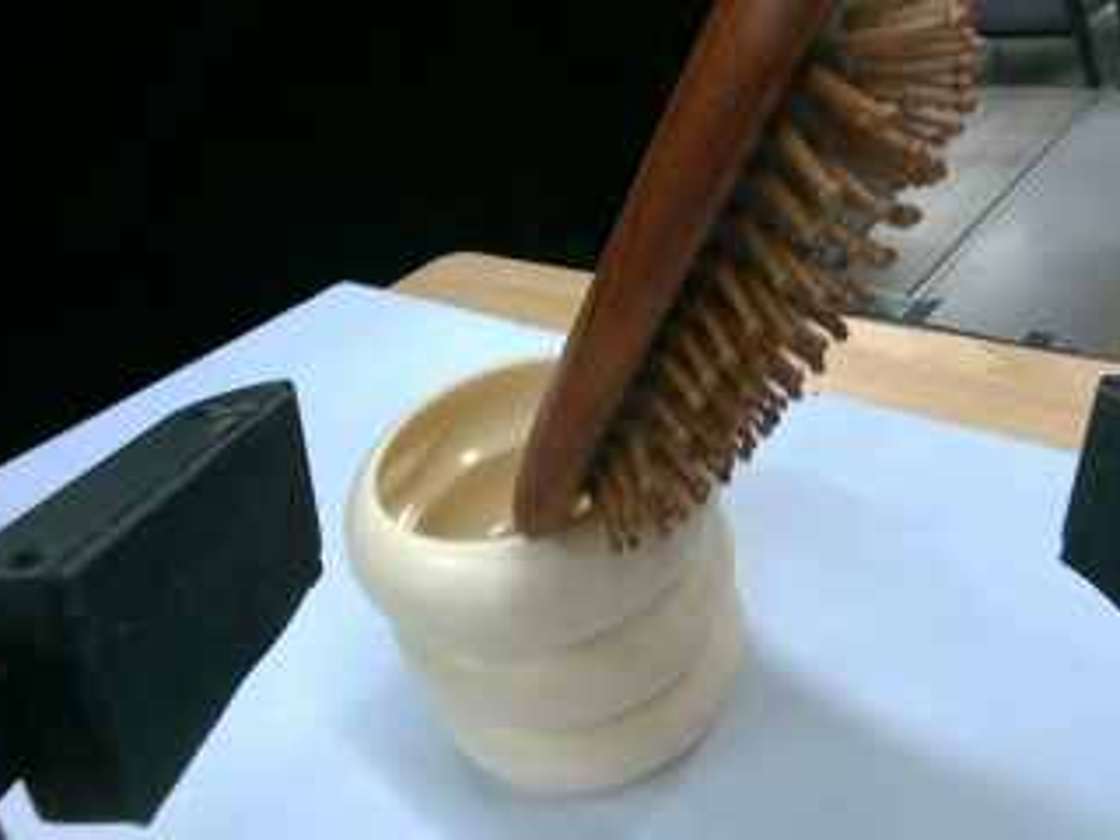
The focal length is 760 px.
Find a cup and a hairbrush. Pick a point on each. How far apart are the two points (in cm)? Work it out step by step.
Cup: pixel (551, 645), depth ≈ 18.4 cm
Hairbrush: pixel (729, 264), depth ≈ 11.8 cm
Offset across the image ≈ 8.6 cm
Depth offset = 18.4 - 11.8 = 6.6 cm
Distance = √(offset across the image² + depth offset²) = √(8.6² + 6.6²) = 10.8 cm
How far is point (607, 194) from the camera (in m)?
1.315
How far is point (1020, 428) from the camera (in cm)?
32.9
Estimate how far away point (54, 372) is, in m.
1.040
